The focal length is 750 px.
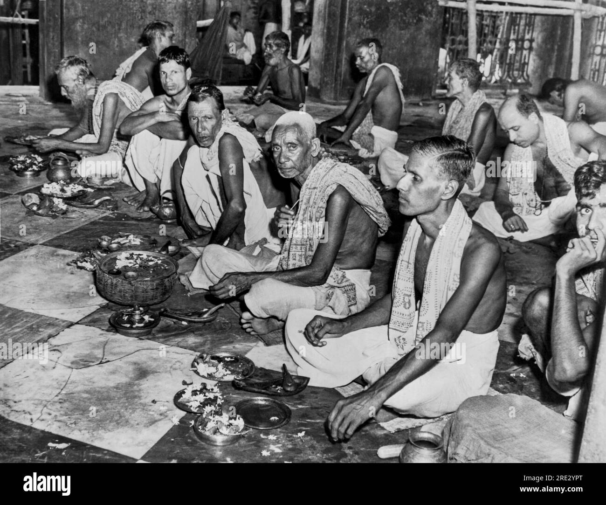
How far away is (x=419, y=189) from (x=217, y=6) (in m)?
13.9

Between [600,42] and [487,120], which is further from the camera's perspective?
[600,42]

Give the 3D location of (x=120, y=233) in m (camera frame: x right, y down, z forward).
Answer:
(-1.54, -0.16, 6.32)

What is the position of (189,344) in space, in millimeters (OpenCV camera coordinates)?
(-721, 585, 4793)

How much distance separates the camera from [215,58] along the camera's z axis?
13023mm

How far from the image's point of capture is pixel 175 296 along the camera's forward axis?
5504mm

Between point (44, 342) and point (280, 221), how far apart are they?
1.69m

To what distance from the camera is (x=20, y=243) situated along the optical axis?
248 inches

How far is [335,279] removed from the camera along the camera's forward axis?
4.85 m

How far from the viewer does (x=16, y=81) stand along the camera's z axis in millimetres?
14914

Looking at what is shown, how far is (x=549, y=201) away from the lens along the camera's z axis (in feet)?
22.4

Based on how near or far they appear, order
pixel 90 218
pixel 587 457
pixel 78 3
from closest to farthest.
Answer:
1. pixel 587 457
2. pixel 90 218
3. pixel 78 3

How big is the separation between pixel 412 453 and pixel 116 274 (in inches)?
103

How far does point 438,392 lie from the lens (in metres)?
3.84

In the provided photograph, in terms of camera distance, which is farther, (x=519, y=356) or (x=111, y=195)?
(x=111, y=195)

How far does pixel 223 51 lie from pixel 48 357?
12791 mm

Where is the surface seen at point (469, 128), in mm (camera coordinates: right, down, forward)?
(1772, -1319, 7996)

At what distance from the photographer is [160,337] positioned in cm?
484

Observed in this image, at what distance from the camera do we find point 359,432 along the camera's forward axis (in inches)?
155

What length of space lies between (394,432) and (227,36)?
1374 centimetres

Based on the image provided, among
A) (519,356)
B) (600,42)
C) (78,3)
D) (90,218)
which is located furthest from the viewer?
(600,42)

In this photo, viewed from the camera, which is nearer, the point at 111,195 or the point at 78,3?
the point at 111,195

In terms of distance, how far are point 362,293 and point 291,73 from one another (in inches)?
233
